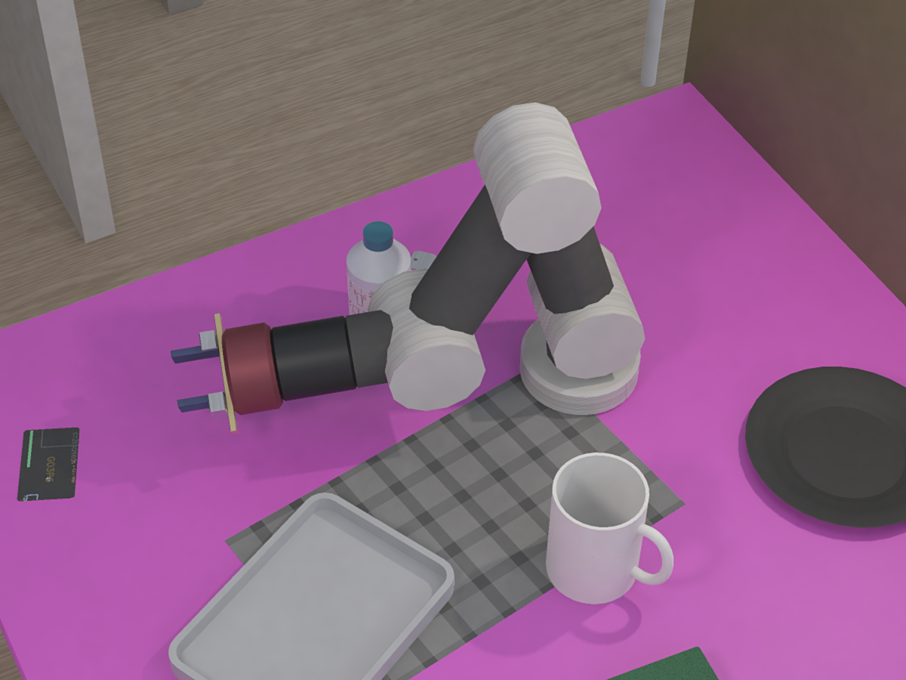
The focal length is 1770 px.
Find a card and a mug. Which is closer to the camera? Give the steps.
Card: pixel (48, 464), depth ≈ 169.7 cm
Mug: pixel (596, 551), depth ≈ 153.7 cm
Comparison: 153.7 < 169.7
Closer: mug
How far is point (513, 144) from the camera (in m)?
1.54
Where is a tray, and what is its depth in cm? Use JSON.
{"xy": [317, 602], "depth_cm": 159.2}
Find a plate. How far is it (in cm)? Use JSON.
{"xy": [833, 445], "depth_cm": 172.0}
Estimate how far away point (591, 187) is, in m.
1.52
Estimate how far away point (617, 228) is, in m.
1.92
